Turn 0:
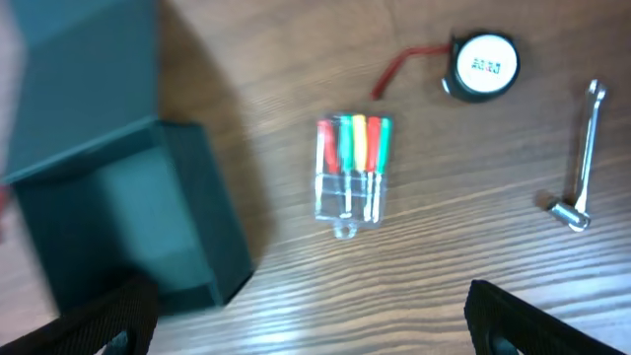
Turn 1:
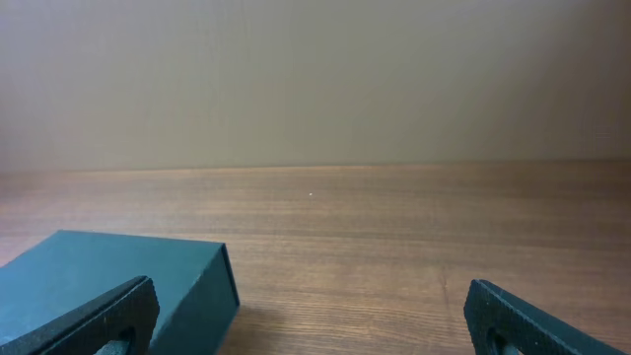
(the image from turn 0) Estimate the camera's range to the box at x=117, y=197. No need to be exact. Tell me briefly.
15 inches from the camera.
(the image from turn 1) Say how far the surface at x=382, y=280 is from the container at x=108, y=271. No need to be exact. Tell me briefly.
roughly 10 inches
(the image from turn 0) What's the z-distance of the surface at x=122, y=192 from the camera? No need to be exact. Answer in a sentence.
The surface at x=122, y=192 sits about 15 inches away.
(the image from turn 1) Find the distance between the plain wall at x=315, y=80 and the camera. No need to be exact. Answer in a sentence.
That's 22 inches.
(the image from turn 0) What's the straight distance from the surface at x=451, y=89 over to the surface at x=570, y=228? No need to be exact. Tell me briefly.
Just about 7 inches.
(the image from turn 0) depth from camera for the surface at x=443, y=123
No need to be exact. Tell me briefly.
Roughly 12 inches from the viewpoint.
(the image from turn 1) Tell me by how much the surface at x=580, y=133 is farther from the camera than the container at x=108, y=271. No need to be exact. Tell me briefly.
11 inches farther.
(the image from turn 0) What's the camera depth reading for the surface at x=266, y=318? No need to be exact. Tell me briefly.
15 inches.
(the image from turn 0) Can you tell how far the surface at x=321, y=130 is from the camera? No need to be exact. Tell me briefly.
13 inches, roughly.
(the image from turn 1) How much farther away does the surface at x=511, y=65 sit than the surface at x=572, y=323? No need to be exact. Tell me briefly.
Roughly 9 inches farther from the camera.
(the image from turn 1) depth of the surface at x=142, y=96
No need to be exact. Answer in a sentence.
Its depth is about 25 inches.
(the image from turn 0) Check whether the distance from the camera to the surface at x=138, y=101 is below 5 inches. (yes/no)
No.
